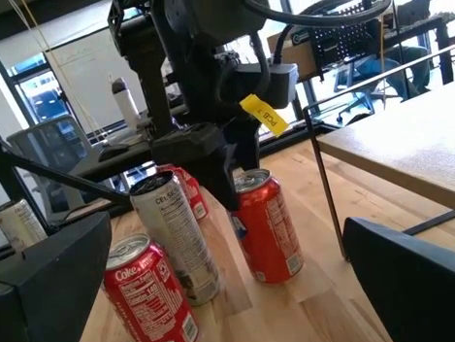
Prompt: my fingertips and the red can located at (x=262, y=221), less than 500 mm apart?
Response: Yes

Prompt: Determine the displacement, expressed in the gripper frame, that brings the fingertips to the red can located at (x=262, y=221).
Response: 48 mm right, 105 mm down and 198 mm forward

